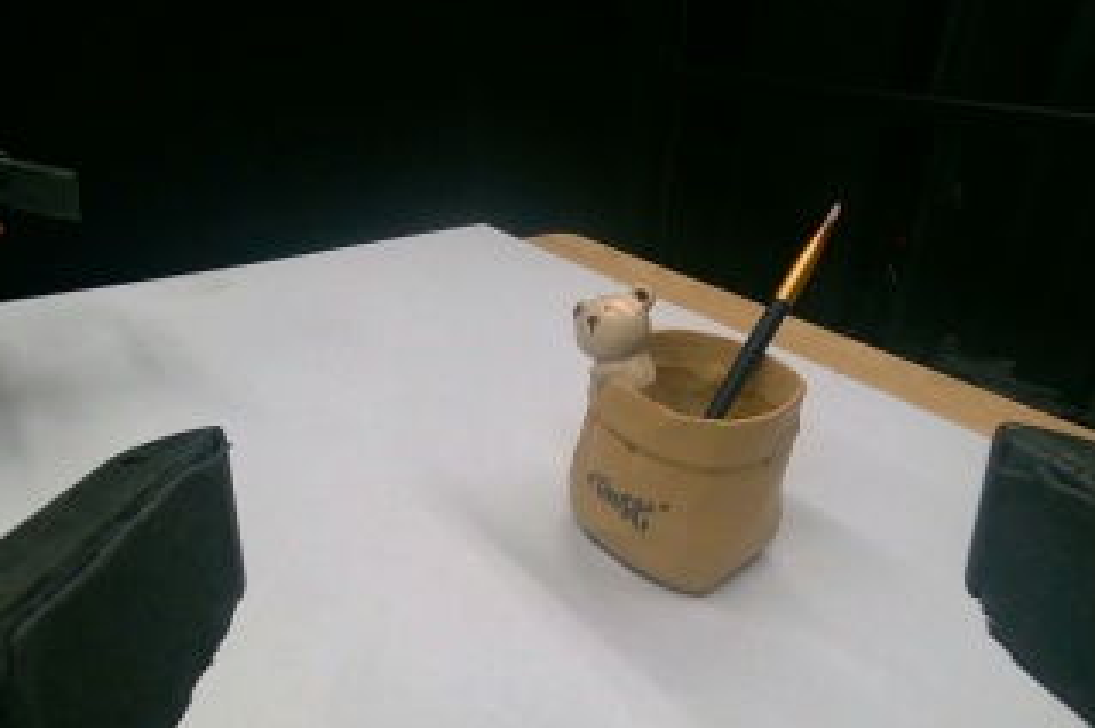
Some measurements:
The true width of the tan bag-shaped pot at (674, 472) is 2.9 inches.
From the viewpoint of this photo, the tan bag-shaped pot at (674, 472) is 10.1 inches away.
